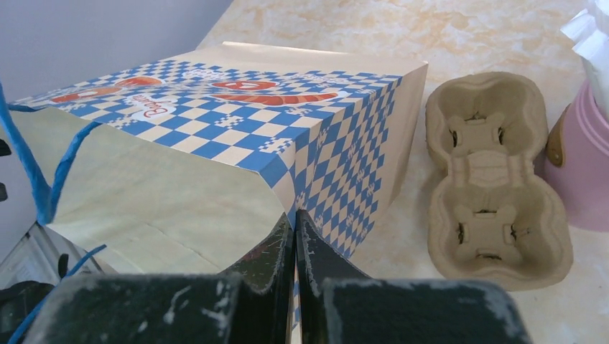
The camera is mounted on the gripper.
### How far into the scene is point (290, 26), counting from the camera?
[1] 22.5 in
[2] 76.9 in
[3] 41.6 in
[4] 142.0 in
1

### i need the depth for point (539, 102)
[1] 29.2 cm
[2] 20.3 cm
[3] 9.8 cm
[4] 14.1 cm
1

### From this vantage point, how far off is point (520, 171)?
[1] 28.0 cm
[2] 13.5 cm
1

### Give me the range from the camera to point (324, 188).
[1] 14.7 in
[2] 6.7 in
2

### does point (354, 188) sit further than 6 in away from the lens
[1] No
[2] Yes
2

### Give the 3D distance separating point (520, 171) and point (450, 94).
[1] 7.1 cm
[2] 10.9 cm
2

